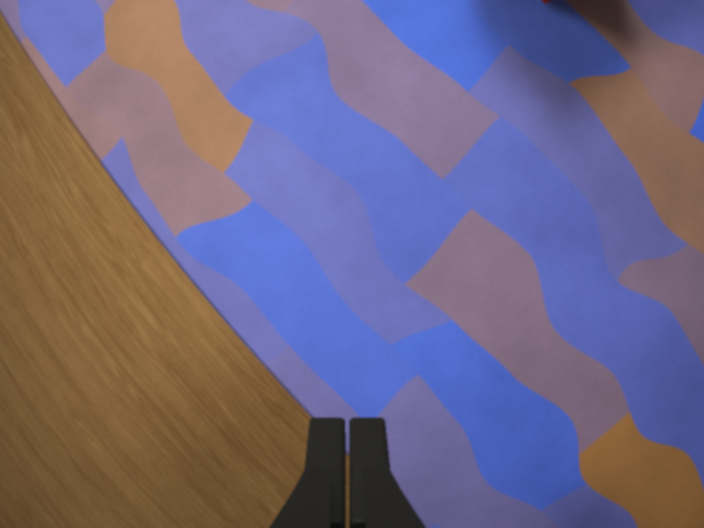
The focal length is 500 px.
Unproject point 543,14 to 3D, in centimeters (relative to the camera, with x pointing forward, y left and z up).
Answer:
(19.0, -8.4, 10.9)

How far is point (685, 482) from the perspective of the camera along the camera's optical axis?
19.1 cm

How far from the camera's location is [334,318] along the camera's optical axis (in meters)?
0.20

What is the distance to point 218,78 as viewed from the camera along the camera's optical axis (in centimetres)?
20.7

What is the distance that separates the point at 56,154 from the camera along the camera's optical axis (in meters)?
1.17

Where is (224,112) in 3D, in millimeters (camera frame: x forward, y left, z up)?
(207, 56, 65)

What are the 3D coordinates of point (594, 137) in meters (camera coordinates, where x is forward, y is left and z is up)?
(0.191, -0.102, 0.053)

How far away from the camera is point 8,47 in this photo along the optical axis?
46.63 inches

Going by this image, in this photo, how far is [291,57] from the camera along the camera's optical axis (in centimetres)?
20.3

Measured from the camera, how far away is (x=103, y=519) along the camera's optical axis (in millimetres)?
1206

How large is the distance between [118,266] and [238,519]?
27.80 inches

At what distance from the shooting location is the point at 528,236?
196 mm

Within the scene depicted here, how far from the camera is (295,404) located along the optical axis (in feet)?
3.69

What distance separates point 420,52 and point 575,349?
0.14 meters

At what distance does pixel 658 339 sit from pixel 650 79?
0.12 metres
